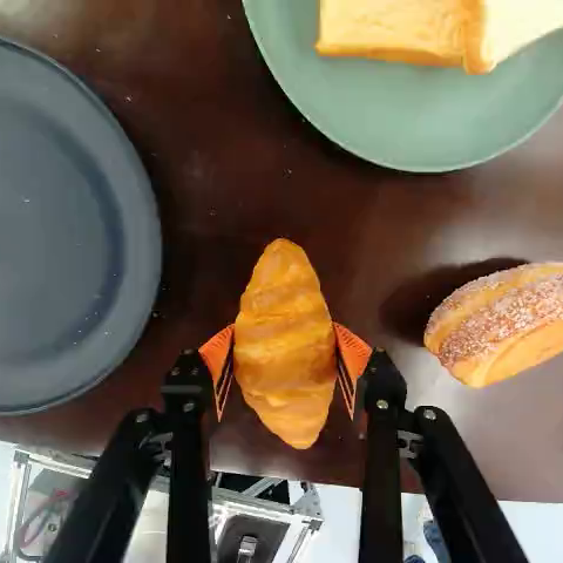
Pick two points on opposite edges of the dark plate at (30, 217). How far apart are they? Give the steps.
Actual size ≈ 24.5 cm
Endpoints: (30, 51), (30, 412)
Size in the image = 412 - 51 = 361 px
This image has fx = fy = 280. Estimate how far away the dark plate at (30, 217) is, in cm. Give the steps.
Depth = focal length · actual size / size in the image = 280 · 24.5 / 361 = 19.0 cm
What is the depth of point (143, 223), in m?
0.188
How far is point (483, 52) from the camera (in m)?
0.166
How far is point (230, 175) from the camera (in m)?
0.202
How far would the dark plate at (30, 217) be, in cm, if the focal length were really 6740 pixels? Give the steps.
Depth = focal length · actual size / size in the image = 6740 · 24.5 / 361 = 457.4 cm
